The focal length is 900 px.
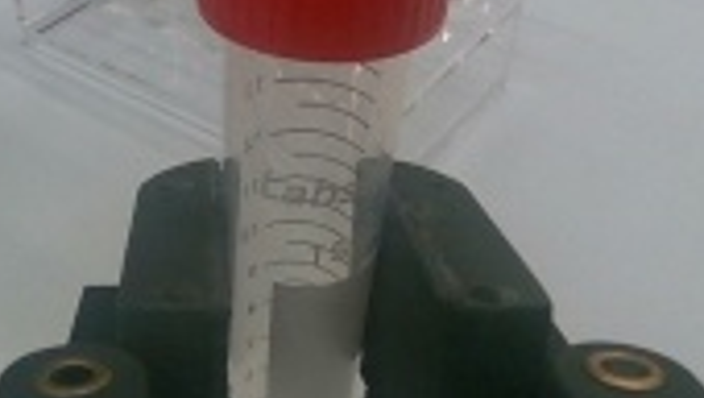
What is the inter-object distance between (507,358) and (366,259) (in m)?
0.019

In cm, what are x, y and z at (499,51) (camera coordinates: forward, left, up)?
(30.2, -4.6, 4.7)

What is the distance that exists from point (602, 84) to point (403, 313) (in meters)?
0.252

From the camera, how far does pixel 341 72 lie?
74mm

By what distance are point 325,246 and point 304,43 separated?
24 mm

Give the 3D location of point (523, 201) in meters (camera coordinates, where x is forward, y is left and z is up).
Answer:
(0.274, -0.049, -0.001)

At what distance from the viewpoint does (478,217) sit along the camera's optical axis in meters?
0.093

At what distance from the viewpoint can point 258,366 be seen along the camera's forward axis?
0.097 meters

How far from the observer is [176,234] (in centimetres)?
8.7

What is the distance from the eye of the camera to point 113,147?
278 millimetres

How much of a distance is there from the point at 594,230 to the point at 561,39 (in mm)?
101

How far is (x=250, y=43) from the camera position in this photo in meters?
0.072

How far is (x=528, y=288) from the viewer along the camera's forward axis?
0.081m

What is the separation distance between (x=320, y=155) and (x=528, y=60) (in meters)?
0.263

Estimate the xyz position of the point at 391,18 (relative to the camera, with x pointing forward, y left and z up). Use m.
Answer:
(0.071, -0.003, 0.014)

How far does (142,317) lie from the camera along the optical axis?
74 mm

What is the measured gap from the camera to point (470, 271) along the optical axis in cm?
8.2
